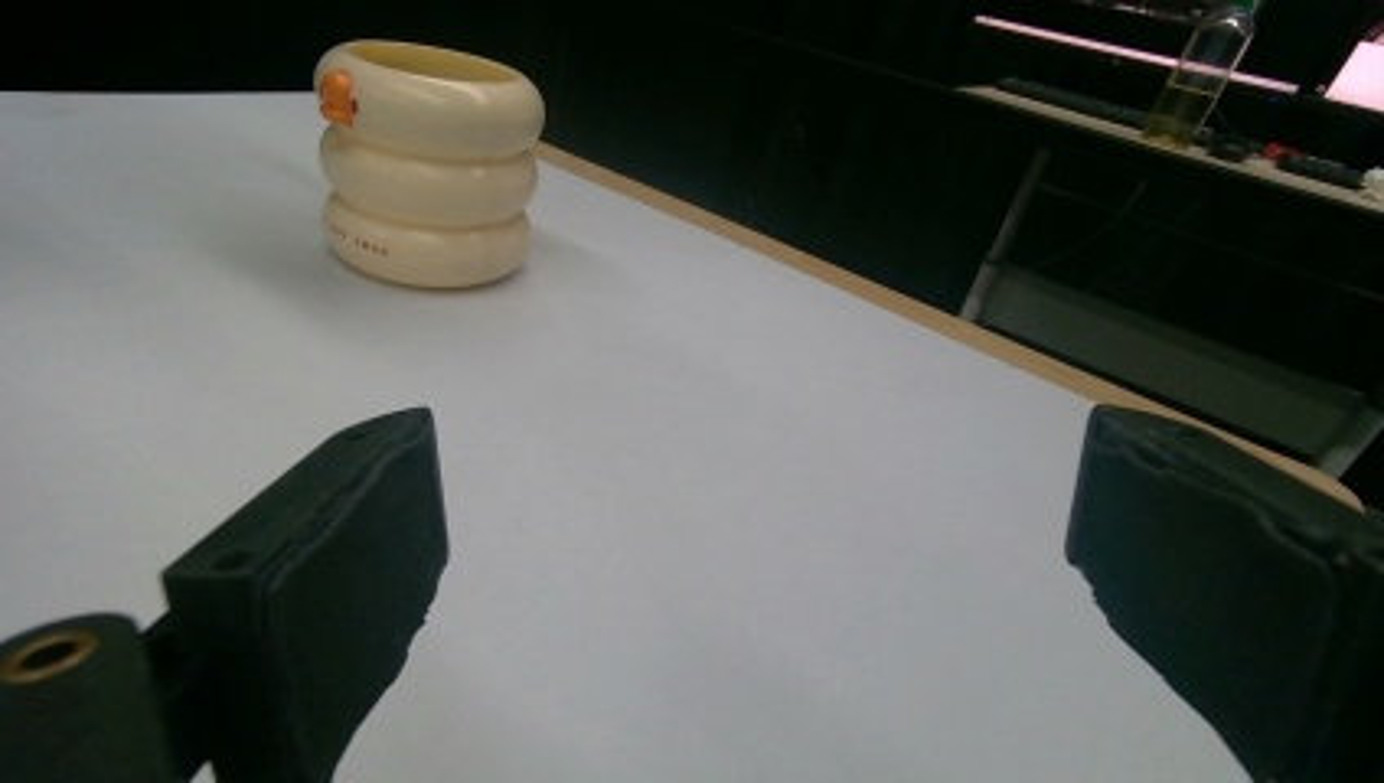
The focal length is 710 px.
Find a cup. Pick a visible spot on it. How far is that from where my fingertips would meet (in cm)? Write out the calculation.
Where the fingertips would meet: pixel (746, 432), depth ≈ 11.2 cm
Cup: pixel (429, 109), depth ≈ 30.1 cm
Ahead = object depth - fingertip depth = 30.1 - 11.2 = 18.9 cm
Right of the fingertips ≈ -12.0 cm
Down from the fingertips ≈ -12.7 cm
Distance = √(ahead² + right² + down²) = √(18.9² + (-12.0)² + (-12.7)²) = 25.7 cm
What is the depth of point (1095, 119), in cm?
119.6
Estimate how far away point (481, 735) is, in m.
0.169
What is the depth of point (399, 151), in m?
0.313
